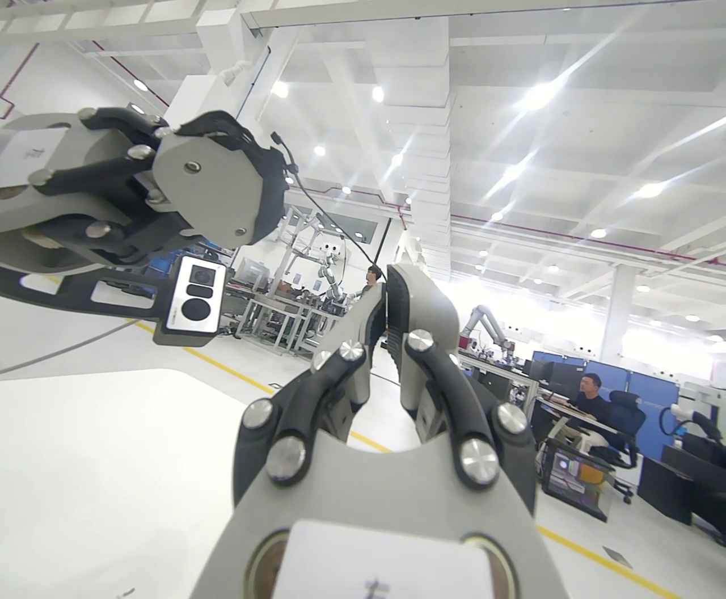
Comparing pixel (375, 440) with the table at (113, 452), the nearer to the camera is the table at (113, 452).
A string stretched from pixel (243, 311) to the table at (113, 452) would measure 4.2 meters.
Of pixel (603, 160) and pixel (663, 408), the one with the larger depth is pixel (603, 160).
